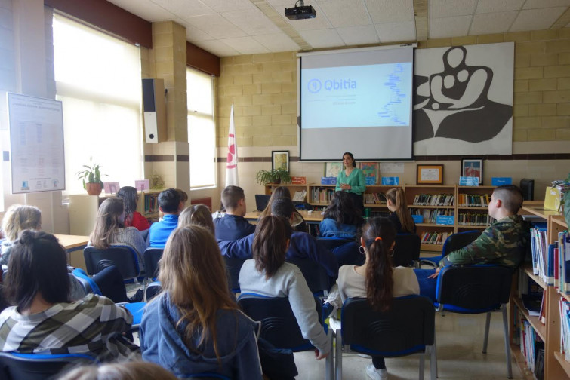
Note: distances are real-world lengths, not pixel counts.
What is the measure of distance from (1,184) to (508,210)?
4.40 m

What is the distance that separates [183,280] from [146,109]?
4.96 m

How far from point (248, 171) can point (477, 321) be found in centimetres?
511

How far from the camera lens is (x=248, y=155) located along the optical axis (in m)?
8.00

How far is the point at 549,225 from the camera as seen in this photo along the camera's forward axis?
2.30 metres

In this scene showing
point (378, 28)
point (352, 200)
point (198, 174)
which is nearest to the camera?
point (352, 200)

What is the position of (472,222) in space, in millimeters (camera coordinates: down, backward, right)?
(502, -6531, 2873)

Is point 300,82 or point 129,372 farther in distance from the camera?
point 300,82

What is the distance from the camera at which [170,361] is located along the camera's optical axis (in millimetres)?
1334

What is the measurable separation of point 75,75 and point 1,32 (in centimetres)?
96

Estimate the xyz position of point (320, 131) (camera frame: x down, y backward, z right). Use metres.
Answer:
(-1.01, -7.38, 0.61)

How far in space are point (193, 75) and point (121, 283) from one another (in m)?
5.55

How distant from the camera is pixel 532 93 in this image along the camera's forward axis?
645 centimetres

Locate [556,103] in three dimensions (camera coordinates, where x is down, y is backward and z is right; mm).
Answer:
(-1290, -6379, 4045)

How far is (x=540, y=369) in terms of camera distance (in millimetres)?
2537

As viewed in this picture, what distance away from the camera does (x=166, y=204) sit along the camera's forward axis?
3529 mm

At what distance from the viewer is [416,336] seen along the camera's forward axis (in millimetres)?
2143

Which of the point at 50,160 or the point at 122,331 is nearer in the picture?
the point at 122,331

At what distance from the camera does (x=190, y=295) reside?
1386 mm

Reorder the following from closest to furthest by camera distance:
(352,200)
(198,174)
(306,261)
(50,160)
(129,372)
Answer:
(129,372) → (306,261) → (352,200) → (50,160) → (198,174)

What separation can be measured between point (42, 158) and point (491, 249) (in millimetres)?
4177

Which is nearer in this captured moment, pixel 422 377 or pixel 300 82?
pixel 422 377

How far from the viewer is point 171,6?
214 inches
